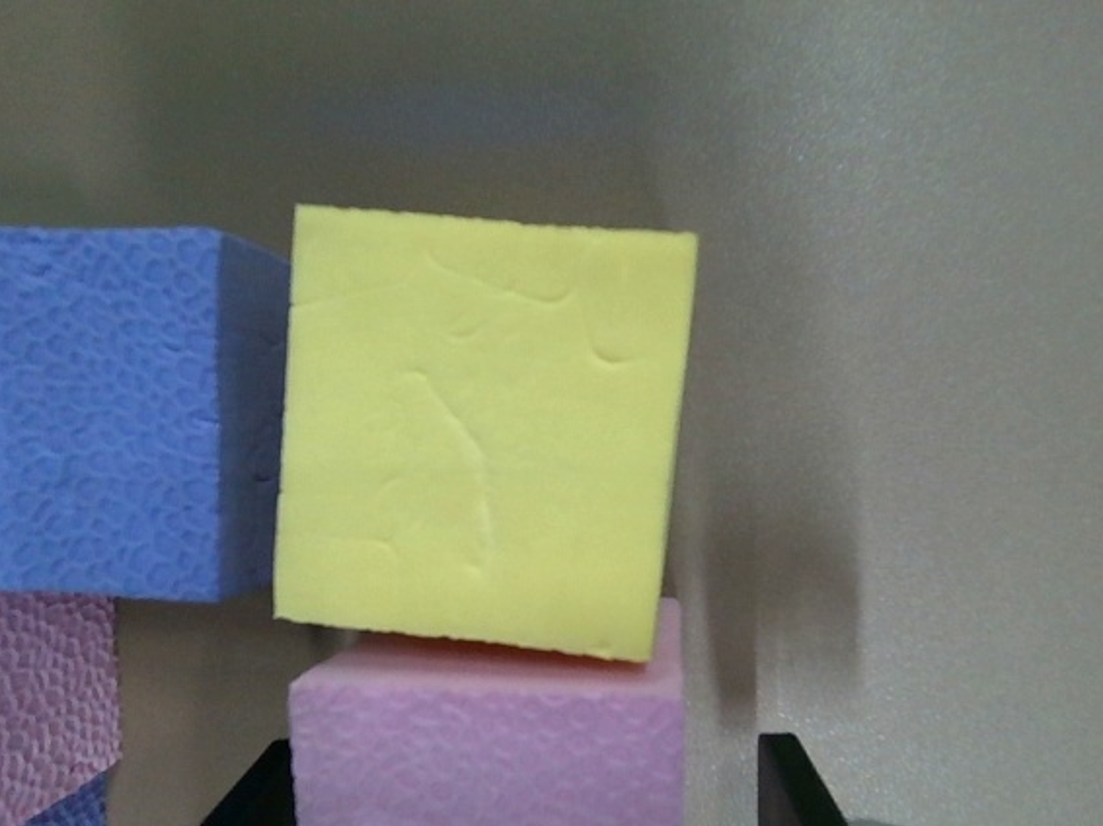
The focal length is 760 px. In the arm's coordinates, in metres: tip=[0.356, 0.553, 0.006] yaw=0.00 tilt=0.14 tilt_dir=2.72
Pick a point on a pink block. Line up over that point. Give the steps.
Pink block: at (484, 789)
Spot straight below the gripper: (537, 745)
Gap right in the image ≈ 0.002 m
Gap up in the image ≈ 0.015 m (measured parallel to the ground, though from here the point appears below the landing spot)
Image right, in the arm's axes = (cos(yaw), sin(yaw)) = (cos(0.00), sin(0.00)) = (1.000, 0.000)
Image up, in the arm's axes = (-sin(yaw), cos(yaw)) = (0.000, 1.000)
Move = gap right × image right + gap up × image up = 0.002 × (1.000, 0.000) + 0.015 × (0.000, 1.000) = (0.002, 0.015) m
Goal = tip + move = (0.356, 0.553) + (0.002, 0.015) = (0.358, 0.568) m
Distance to move = √(0.002² + 0.015²) = 0.015 m
Lined up already (within 0.02 m)? 0.015 < 0.02, so yes
